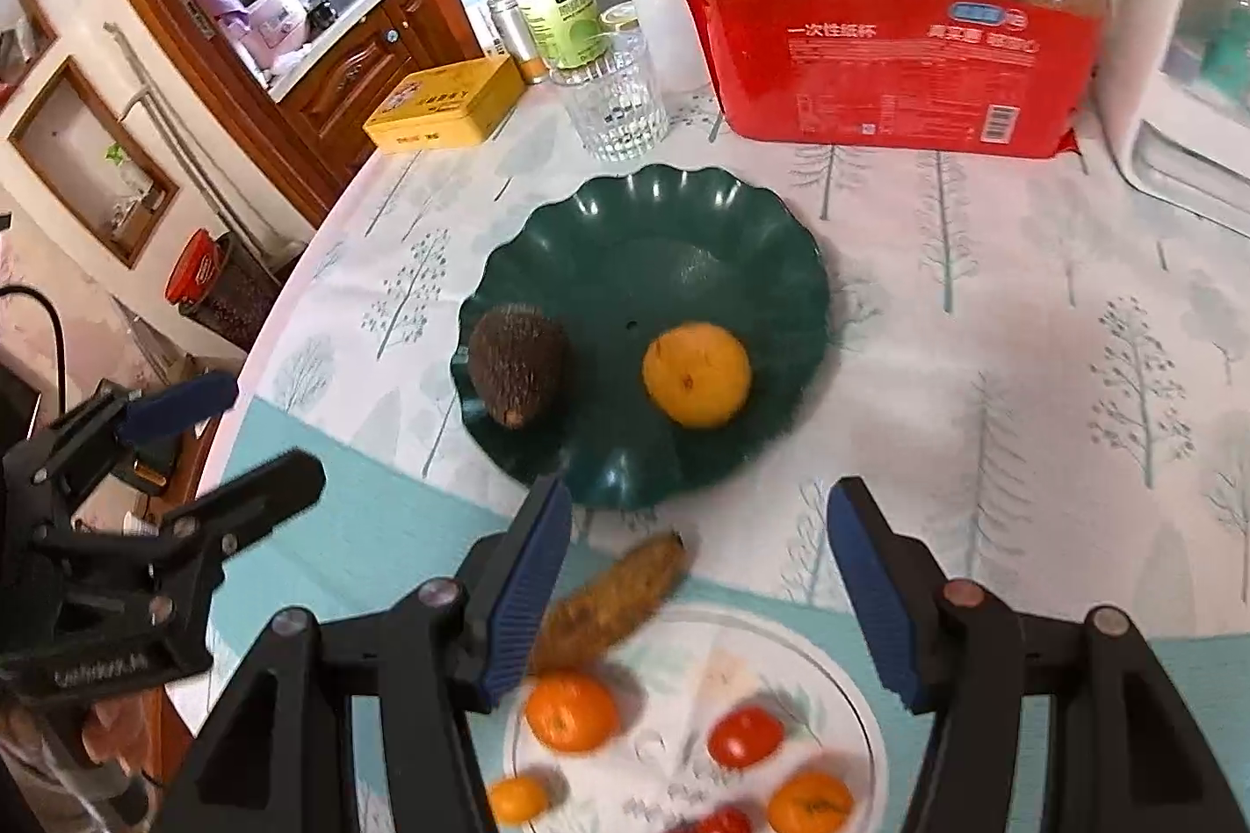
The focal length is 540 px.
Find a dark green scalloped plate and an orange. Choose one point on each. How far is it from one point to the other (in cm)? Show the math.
Dark green scalloped plate: at (650, 251), depth: about 36.3 cm
Orange: at (694, 365), depth: about 26.1 cm
Difference across the image: about 8.0 cm
Depth difference = 36.3 - 26.1 = 10.2 cm
Total distance = sqrt(difference across the image^2 + depth difference^2) = sqrt(8.0^2 + 10.2^2) = 13.0 cm
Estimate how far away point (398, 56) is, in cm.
123.9
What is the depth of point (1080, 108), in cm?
36.4
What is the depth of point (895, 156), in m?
0.38
